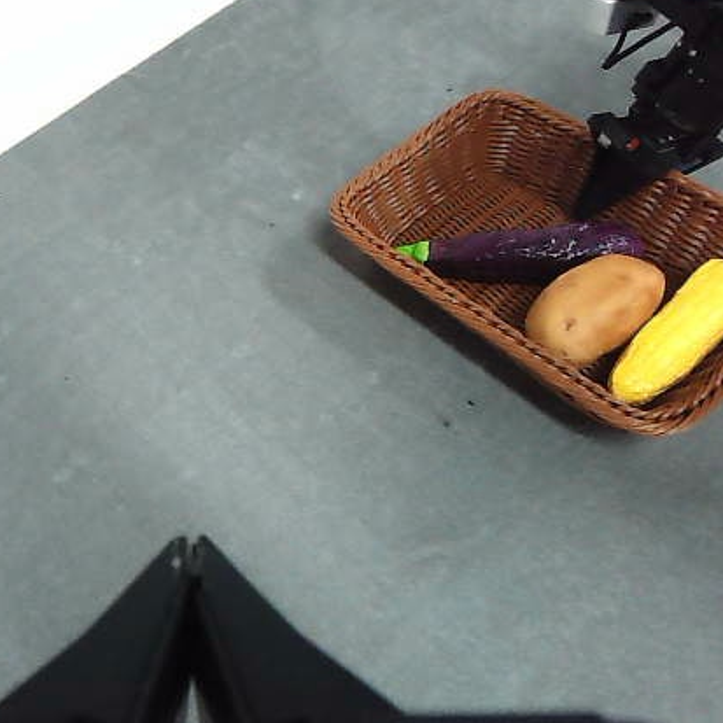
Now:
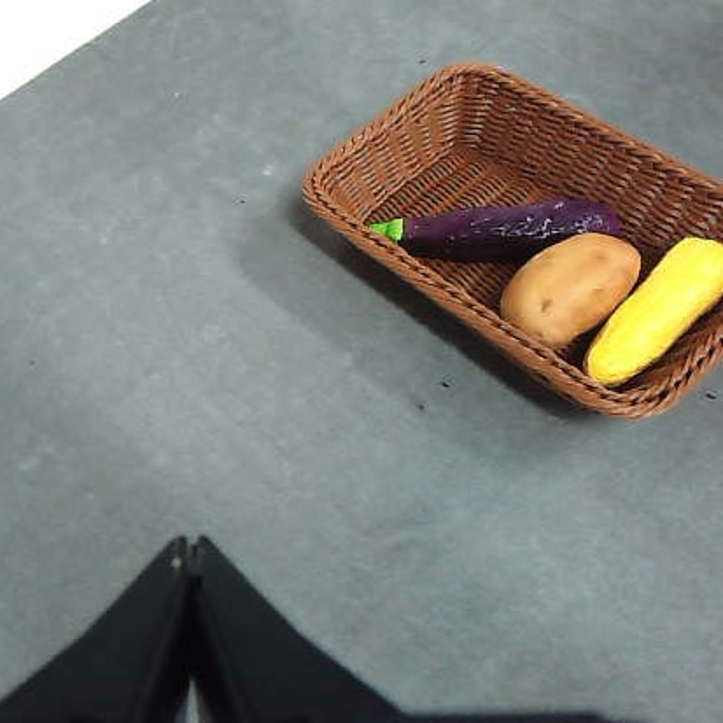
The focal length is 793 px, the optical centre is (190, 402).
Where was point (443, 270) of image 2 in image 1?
[469, 290]
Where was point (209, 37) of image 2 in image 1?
[241, 68]
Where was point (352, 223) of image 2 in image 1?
[379, 244]
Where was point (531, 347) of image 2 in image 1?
[556, 365]
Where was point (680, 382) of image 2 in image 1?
[704, 400]
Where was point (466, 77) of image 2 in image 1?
[492, 104]
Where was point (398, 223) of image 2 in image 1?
[424, 245]
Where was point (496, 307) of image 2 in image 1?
[521, 326]
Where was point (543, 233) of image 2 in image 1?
[568, 255]
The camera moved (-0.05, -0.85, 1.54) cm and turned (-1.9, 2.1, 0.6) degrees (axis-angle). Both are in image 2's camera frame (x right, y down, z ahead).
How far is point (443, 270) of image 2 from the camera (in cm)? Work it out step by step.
Same point in image 1: (469, 290)
Lens distortion: small
Without the rotation = (469, 290) rotated by (1.9, -2.1, -0.6) degrees = (437, 262)
Disparity in y = 262 - 270 = -8 px, too small to triangulate
Estimated depth ≈ 59.5 cm
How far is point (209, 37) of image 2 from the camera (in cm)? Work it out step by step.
Same point in image 1: (241, 68)
Lens distortion: small
Without the rotation = (241, 68) rotated by (1.9, -2.1, -0.6) degrees = (209, 37)
Disparity in x = 209 - 209 = 0 px, too small to triangulate
Estimated depth ≈ 81.1 cm
